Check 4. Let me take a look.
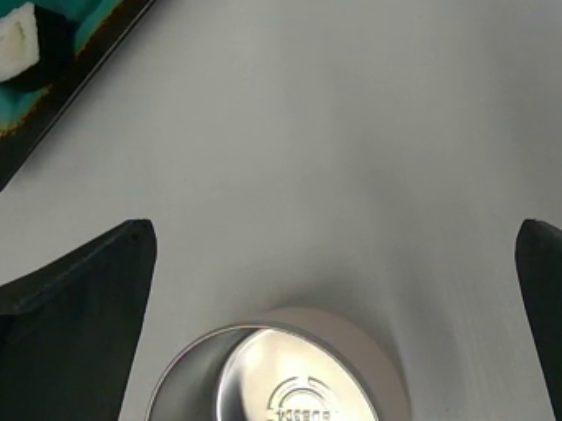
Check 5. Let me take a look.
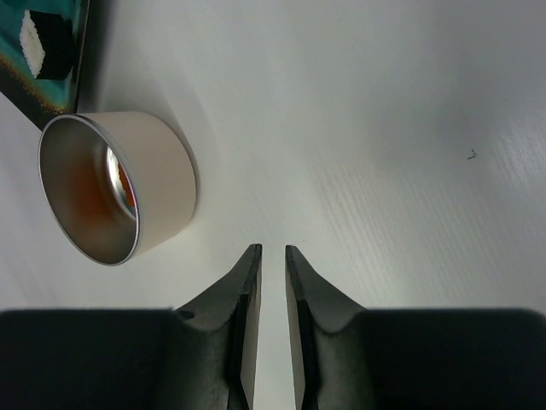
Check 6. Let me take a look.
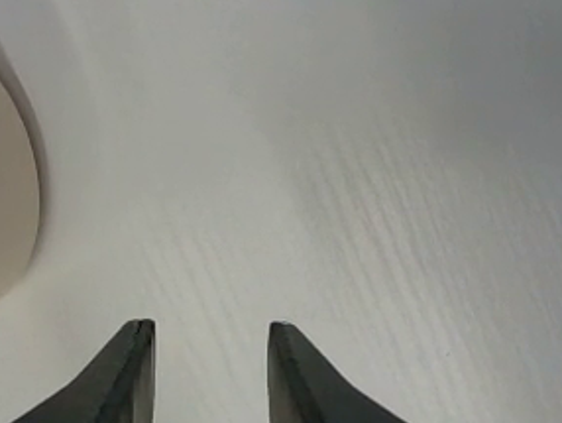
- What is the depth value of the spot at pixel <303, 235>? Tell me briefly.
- Roughly 22.8 centimetres.
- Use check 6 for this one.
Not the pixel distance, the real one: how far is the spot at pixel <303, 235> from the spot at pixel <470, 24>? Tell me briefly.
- Approximately 7.4 centimetres.
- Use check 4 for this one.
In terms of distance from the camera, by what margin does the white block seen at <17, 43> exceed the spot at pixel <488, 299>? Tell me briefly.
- It's 5.4 centimetres deeper.
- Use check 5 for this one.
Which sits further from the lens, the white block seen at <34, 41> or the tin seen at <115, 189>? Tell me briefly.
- It's the tin.
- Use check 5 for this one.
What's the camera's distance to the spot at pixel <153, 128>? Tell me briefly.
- I'd say 25.0 centimetres.
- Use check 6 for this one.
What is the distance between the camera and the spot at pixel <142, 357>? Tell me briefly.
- It's roughly 12.2 centimetres from the lens.
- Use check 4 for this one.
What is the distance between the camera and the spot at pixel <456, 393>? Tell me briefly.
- Estimated at 32.1 centimetres.
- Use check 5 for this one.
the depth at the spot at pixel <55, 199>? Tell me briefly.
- The depth is 27.8 centimetres.
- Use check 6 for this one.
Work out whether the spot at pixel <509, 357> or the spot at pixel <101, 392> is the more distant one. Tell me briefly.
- I'd go with the spot at pixel <509, 357>.
